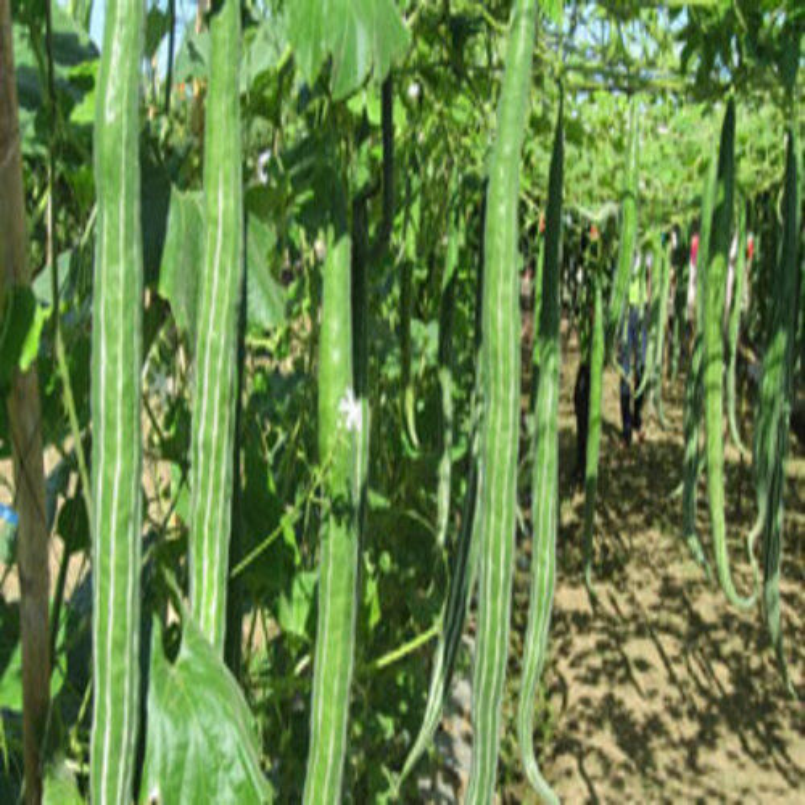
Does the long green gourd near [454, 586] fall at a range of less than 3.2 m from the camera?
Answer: yes
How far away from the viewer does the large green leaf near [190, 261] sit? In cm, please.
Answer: 219.7 cm
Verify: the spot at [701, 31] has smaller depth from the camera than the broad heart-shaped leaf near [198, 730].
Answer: no
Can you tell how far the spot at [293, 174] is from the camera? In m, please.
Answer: 2.606 m
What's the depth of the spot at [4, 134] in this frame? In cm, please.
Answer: 202.3 cm
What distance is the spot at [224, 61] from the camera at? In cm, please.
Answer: 201.0 cm
